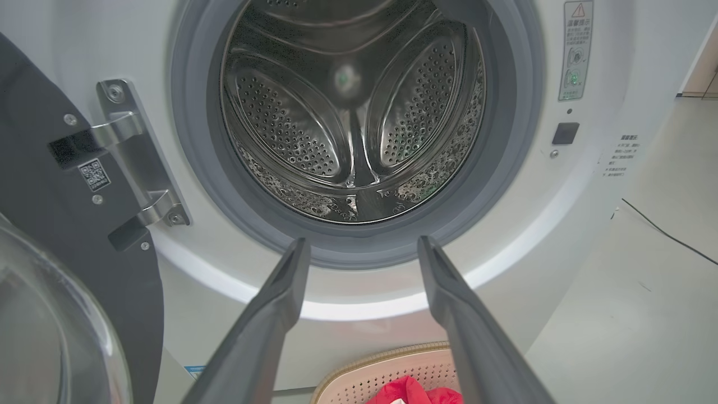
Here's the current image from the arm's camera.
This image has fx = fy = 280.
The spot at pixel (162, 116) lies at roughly 8.3 inches from the camera.
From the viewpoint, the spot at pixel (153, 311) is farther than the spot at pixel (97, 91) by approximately 1.4 inches.
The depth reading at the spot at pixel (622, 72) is 8.3 inches.
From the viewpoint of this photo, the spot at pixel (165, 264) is 10.6 inches away.
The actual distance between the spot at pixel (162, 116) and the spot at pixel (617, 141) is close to 15.3 inches.
